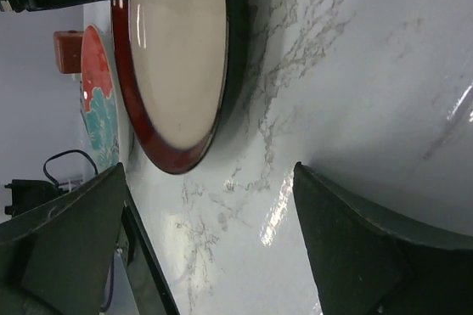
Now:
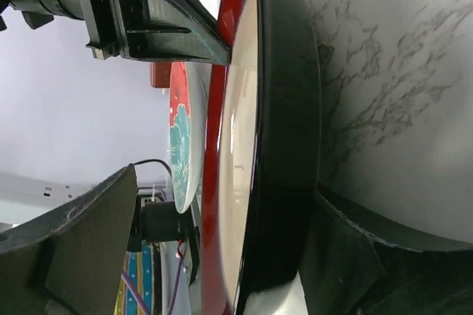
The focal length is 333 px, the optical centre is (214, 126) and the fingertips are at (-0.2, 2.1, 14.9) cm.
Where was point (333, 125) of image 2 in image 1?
[262, 71]
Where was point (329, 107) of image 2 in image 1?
[258, 57]
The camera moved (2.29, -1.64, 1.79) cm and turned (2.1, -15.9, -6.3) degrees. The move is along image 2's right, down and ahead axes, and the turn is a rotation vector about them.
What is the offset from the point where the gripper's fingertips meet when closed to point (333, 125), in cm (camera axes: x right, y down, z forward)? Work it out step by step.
Same point in image 1: (262, 71)
Lens distortion: small
Corrected for the turn = (262, 71) rotated by (-2.1, 15.9, 6.3) degrees = (368, 91)
Shift in x = 368 − 333 = 35 px
Pixels from centre = 368 − 214 = 154 px
Depth = (focal length × move right − pixels from centre × move ahead) ÷ shift = (333 × 2.29 − 154 × 1.79) ÷ 35 = (762.57 − 275.66) ÷ 35 = 486.91 ÷ 35 = 13.9 cm
Right of the camera = (x − centre x) × depth ÷ focal length = (333 − 214) × 13.9 ÷ 333 = 5.0 cm
Down from the camera = (y − centre y) × depth ÷ focal length = (125 − 126) × 13.9 ÷ 333 = 0.0 cm
Offset = (right, down, depth) − fingertips = (5.0, 0.0, 13.9) − (-0.2, 2.1, 14.9) = (5.2, -2.1, -1.0) cm
Is that point where the fingertips would close? no
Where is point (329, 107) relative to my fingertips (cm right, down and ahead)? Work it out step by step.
Same point in image 1: (258, 57)
Lens distortion: small
Corrected for the turn = (258, 57) rotated by (-2.1, 15.9, 6.3) degrees = (365, 75)
Shift in x = 365 − 329 = 36 px
Pixels from centre = 365 − 214 = 151 px
Depth = (focal length × move right − pixels from centre × move ahead) ÷ shift = (333 × 2.29 − 151 × 1.79) ÷ 36 = (762.57 − 270.29) ÷ 36 = 492.28 ÷ 36 = 13.7 cm
Right of the camera = (x − centre x) × depth ÷ focal length = (329 − 214) × 13.7 ÷ 333 = 4.7 cm
Down from the camera = (y − centre y) × depth ÷ focal length = (107 − 126) × 13.7 ÷ 333 = -0.8 cm
Offset = (right, down, depth) − fingertips = (4.7, -0.8, 13.7) − (-0.2, 2.1, 14.9) = (4.9, -2.9, -1.2) cm
Is that point where the fingertips would close? no
